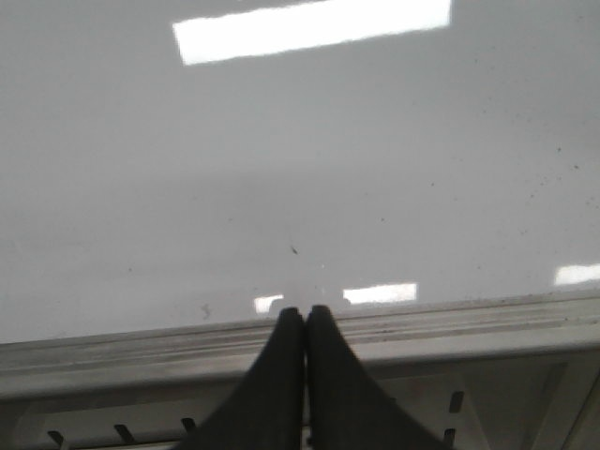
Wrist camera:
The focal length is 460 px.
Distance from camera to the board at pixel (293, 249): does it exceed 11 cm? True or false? true
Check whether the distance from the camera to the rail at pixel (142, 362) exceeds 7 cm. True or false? true
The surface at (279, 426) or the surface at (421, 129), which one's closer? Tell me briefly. The surface at (279, 426), it seems.
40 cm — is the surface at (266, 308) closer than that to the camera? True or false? true
